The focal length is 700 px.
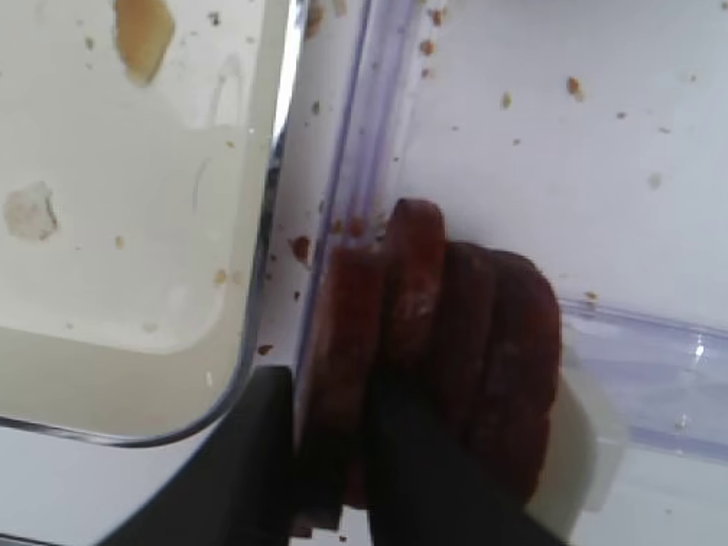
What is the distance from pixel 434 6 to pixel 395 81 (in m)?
0.017

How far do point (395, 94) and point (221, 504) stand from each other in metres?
0.102

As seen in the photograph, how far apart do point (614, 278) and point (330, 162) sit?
7.2 cm

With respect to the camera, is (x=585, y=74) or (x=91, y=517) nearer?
(x=585, y=74)

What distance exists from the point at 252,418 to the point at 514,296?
5.2 cm

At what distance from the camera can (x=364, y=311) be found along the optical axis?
10.8cm

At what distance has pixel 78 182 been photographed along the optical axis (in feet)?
0.530

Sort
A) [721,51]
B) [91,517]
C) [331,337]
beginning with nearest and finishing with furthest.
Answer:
1. [331,337]
2. [721,51]
3. [91,517]

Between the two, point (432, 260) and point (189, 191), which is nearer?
point (432, 260)

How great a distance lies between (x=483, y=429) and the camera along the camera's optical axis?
120 millimetres

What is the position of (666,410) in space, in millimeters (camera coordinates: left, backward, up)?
(-75, -184, -34)

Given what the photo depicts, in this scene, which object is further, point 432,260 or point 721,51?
point 721,51

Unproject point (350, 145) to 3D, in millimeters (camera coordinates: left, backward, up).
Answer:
(3, -159, 29)

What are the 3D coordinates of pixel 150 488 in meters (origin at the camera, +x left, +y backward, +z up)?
(0.059, -0.199, -0.060)

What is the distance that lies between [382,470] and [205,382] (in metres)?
0.082

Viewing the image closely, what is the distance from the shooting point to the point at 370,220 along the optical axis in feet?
0.544

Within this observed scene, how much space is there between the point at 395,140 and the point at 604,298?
0.063 m

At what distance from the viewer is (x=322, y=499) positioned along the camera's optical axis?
110 mm

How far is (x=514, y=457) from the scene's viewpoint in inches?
4.75

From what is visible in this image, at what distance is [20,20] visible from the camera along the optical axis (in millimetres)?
147

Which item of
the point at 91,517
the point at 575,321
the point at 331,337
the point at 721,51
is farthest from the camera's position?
the point at 91,517

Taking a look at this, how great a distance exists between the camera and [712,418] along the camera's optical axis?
0.184m

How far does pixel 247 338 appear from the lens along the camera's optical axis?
15.7 cm
